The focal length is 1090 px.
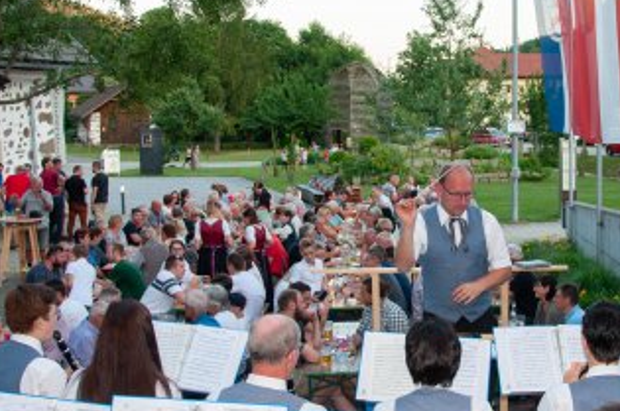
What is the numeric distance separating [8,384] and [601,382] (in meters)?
3.45

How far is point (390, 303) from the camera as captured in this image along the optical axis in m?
10.1

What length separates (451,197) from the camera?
8.06 m

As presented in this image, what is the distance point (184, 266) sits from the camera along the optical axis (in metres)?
12.4

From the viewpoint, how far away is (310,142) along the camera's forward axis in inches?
2441

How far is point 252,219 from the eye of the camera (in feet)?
55.1

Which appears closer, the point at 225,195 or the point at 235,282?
the point at 235,282

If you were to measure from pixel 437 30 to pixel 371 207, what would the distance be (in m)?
20.8

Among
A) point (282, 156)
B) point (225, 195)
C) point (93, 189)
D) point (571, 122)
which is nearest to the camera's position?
point (571, 122)

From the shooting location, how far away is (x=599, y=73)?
14.7 meters

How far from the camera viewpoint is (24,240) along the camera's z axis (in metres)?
19.6

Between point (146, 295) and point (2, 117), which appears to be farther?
point (2, 117)

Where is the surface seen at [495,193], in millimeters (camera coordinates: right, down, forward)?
(6704, -429, 38956)

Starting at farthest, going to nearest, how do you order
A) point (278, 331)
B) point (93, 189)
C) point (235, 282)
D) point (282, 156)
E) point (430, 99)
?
point (282, 156) → point (430, 99) → point (93, 189) → point (235, 282) → point (278, 331)

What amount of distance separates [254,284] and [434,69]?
3076 cm

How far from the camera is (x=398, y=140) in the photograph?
144ft

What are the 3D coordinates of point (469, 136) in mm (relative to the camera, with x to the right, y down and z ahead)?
(6480, -2808, 43790)

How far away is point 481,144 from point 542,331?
1962 inches

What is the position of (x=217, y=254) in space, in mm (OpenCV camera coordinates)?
(-1332, 718, 16097)

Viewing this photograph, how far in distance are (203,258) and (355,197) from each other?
34.3 ft

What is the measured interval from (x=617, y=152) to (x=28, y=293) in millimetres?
49877

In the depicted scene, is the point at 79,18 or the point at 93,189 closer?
the point at 79,18

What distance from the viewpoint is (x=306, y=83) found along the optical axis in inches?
2487
